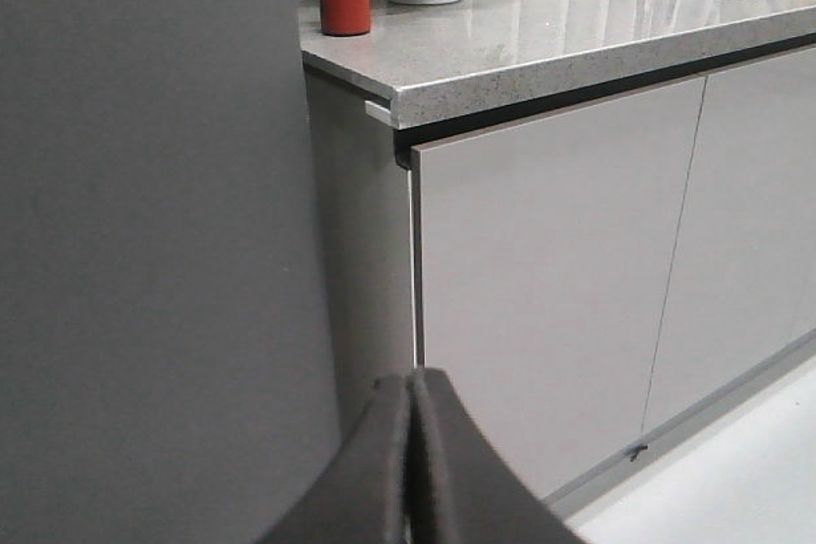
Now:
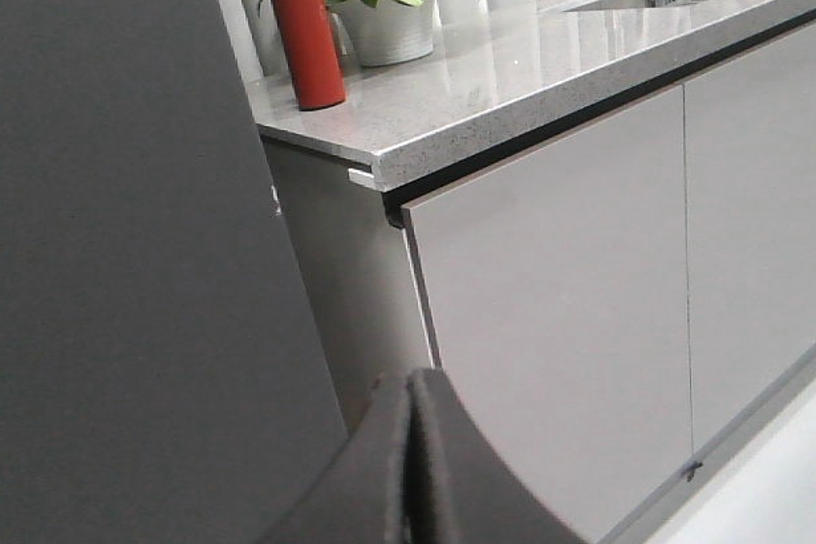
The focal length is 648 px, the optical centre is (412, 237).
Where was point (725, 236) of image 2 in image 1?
[714, 234]
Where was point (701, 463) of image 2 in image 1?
[646, 446]
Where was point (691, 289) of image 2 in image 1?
[672, 280]
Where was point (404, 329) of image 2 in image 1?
[392, 269]
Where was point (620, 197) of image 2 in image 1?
[623, 177]
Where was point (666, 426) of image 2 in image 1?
[622, 405]
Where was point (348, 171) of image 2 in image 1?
[364, 103]
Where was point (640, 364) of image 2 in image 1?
[609, 342]
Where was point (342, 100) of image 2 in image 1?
[367, 31]
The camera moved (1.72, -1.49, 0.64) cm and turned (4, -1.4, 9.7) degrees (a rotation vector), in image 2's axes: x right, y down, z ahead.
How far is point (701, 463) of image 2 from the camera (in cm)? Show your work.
Match in image 1: (646, 446)
Lens distortion: small
With the camera's turn undone = (646, 446) rotated by (-4, 1.4, -9.7) degrees = (707, 454)
Disparity in y = 454 - 463 = -9 px, too small to triangulate
Estimated depth: about 120.3 cm
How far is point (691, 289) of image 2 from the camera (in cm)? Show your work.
Match in image 1: (672, 280)
Lens distortion: small
With the camera's turn undone = (672, 280) rotated by (-4, 1.4, -9.7) degrees = (699, 280)
Disparity in y = 280 - 289 = -9 px, too small to triangulate
Estimated depth: about 107.0 cm
